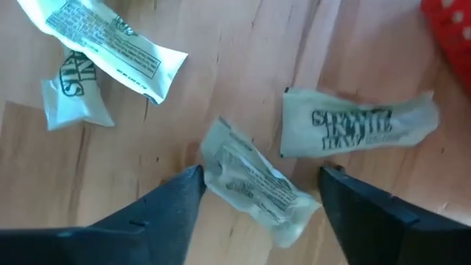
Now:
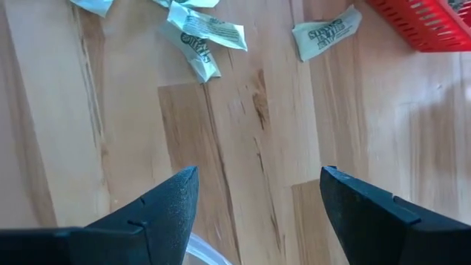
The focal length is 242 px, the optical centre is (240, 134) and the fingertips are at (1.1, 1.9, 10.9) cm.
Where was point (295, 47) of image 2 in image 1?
[279, 124]
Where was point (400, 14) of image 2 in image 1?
out of view
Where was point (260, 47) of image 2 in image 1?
[212, 101]
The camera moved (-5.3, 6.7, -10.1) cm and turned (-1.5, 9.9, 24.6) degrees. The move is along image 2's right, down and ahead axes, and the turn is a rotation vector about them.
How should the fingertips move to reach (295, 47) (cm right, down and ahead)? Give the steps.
In image 1: (279, 124)
Lens distortion: small
Corrected for the turn = (279, 124) rotated by (1.5, -9.9, -24.6) degrees = (229, 112)
Parallax in x = 229 - 295 = -66 px
Pixels from centre = 229 - 240 = -11 px
Depth = (focal length * move right - pixels from centre * move ahead) / parallax = (242 * (-5.3) - (-11) * (-10.1)) / (-66) = (-1282.6 - 111.1) / (-66) = -1393.7 / (-66) = 21.1 cm
Right of the camera = (x - centre x) * depth / focal length = (295 - 240) * 21.1 / 242 = 4.8 cm
Down from the camera = (y - centre y) * depth / focal length = (47 - 134) * 21.1 / 242 = -7.6 cm
From the fingertips = (right, down, depth) - fingertips = (4.8, -7.6, 21.1) - (1.1, 1.9, 10.9) = (3.7, -9.5, 10.2) cm
Between the fingers? no
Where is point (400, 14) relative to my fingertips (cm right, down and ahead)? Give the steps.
In image 1: out of view, so can't triangulate
Depth ≈ 20.8 cm
Right of the camera ≈ 13.9 cm
Down from the camera ≈ -10.4 cm
From the fingertips = (right, down, depth) - fingertips = (13.9, -10.4, 20.8) - (1.1, 1.9, 10.9) = (12.8, -12.3, 9.9) cm
Between the fingers? no
